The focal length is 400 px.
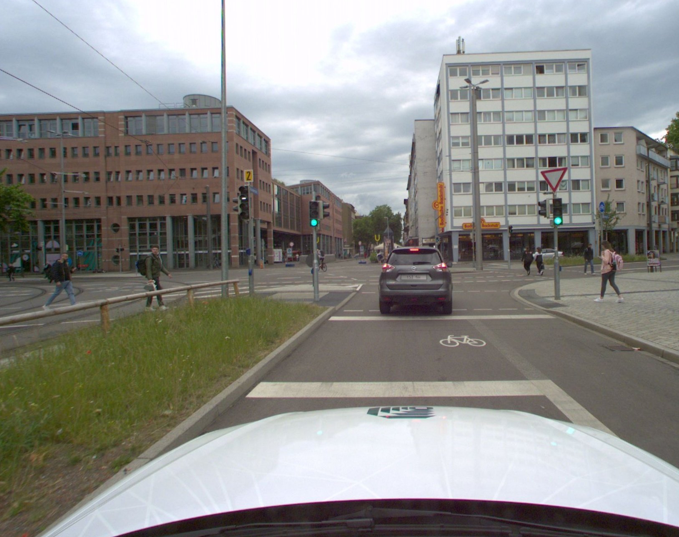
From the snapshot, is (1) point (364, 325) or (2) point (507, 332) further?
(1) point (364, 325)

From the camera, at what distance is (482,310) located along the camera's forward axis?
33.2ft

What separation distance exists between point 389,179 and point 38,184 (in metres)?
49.8

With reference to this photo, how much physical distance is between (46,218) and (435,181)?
52.2m

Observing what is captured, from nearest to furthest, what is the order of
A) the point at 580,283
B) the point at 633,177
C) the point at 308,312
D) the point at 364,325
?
the point at 364,325
the point at 308,312
the point at 580,283
the point at 633,177

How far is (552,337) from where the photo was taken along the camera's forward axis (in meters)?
6.71

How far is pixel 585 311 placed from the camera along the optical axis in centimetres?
867

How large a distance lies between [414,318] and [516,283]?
10671 mm

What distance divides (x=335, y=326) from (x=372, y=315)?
1594 mm

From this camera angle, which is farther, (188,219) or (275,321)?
(188,219)

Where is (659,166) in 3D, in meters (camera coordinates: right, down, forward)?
(44.83, -14.02, 50.44)

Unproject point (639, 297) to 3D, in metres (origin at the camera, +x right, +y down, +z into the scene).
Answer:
(8.77, 0.85, 10.73)

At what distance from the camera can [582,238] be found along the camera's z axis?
49601mm

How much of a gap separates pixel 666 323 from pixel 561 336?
7.31ft

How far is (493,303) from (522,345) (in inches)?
223

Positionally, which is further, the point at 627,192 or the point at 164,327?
the point at 627,192

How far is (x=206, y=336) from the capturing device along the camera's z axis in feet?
19.4

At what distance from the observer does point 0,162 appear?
2254 inches

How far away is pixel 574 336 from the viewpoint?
670cm

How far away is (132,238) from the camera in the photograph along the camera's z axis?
55.7 meters

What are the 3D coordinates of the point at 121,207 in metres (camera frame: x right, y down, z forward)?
(-26.90, -7.66, 55.05)

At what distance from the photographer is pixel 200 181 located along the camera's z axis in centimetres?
5331

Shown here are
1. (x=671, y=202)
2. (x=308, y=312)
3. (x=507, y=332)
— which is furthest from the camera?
(x=671, y=202)
